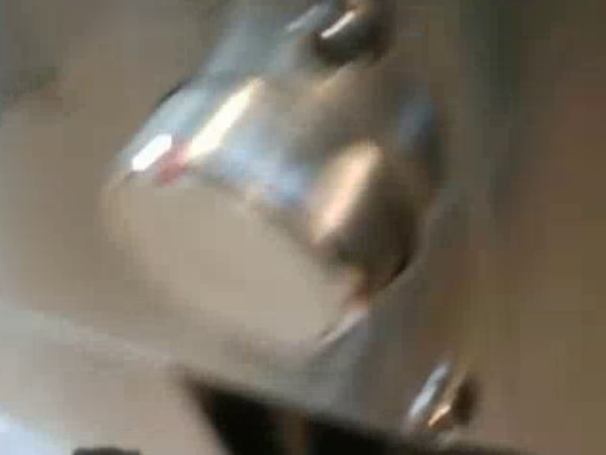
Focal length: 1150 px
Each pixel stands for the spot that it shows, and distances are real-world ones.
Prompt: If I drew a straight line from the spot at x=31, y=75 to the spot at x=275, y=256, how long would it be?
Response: 0.048 metres

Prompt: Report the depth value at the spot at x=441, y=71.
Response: 0.129 metres

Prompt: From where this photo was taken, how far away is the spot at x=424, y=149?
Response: 0.139 metres

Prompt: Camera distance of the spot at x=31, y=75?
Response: 0.167 metres

